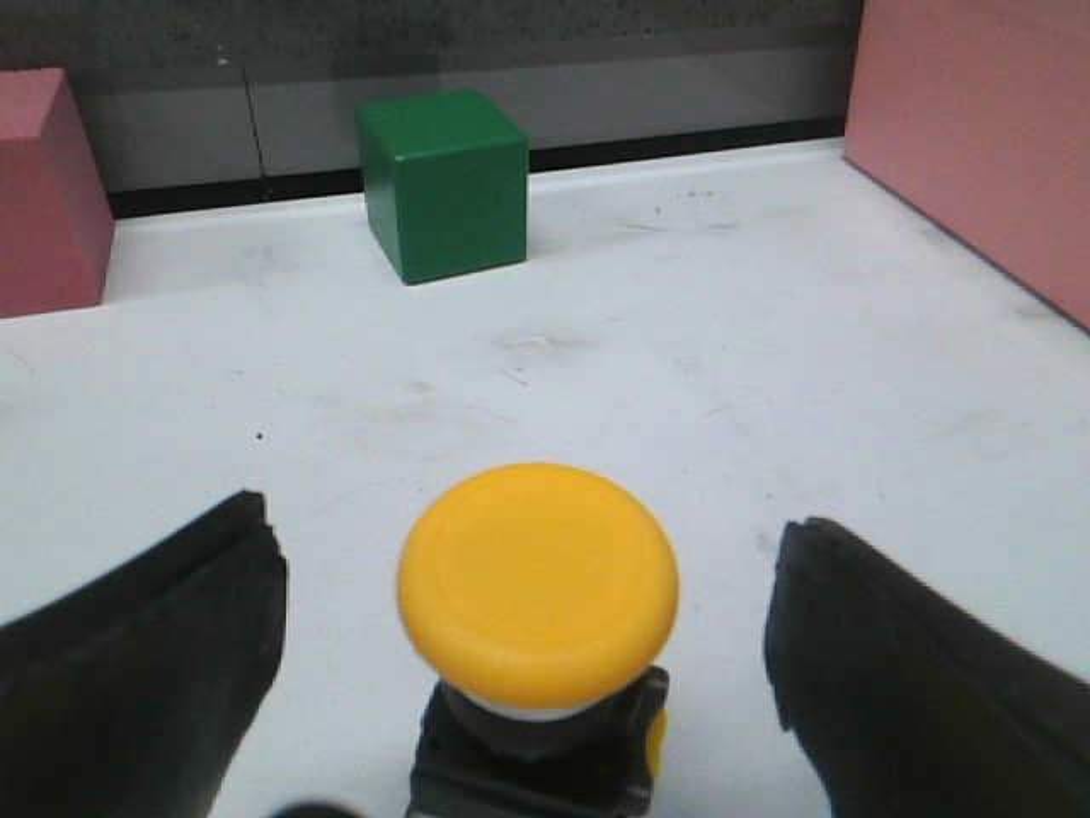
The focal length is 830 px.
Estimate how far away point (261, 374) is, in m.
0.26
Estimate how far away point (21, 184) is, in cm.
25.4
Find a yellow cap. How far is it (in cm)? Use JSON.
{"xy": [539, 575], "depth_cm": 10.9}
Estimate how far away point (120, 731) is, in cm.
7.7
